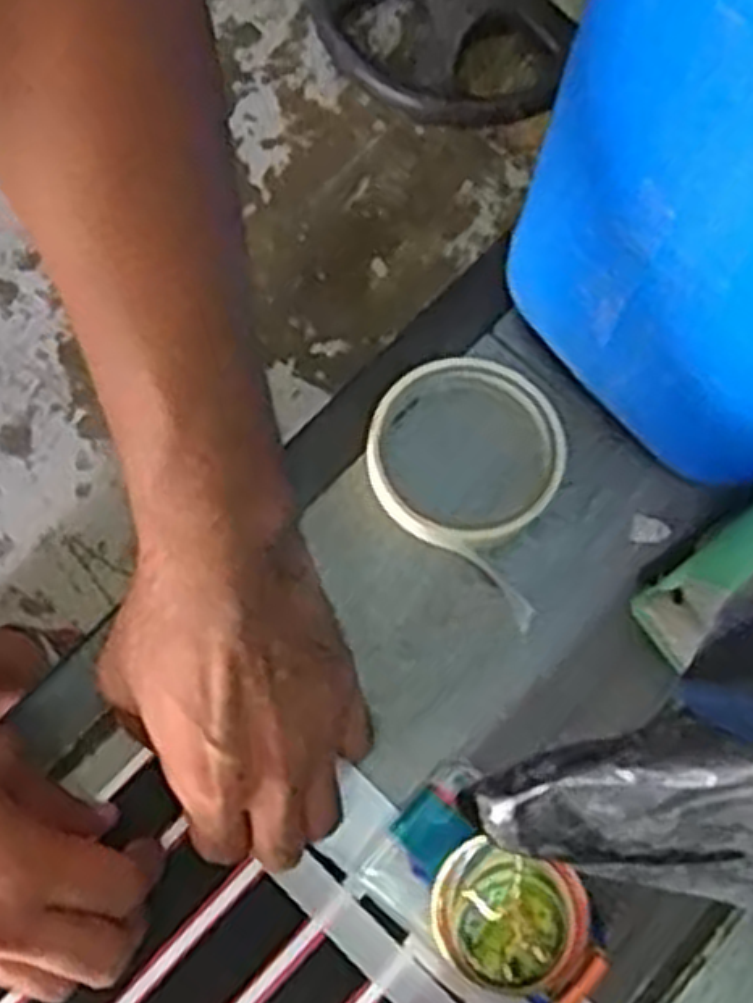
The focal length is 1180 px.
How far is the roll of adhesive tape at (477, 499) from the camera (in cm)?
55.3
